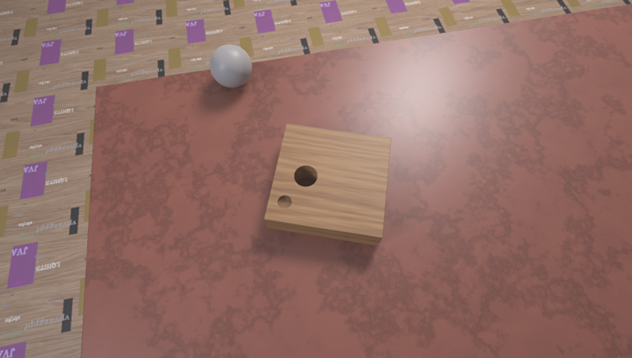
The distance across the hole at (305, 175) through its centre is 28 millimetres.
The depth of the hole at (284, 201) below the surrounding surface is 7 millimetres.
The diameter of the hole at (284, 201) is 16 millimetres.
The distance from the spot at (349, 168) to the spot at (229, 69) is 207 millimetres.
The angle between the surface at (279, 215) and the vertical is 90°.
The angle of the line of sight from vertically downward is 25°.
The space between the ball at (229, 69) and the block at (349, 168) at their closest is 96 millimetres.
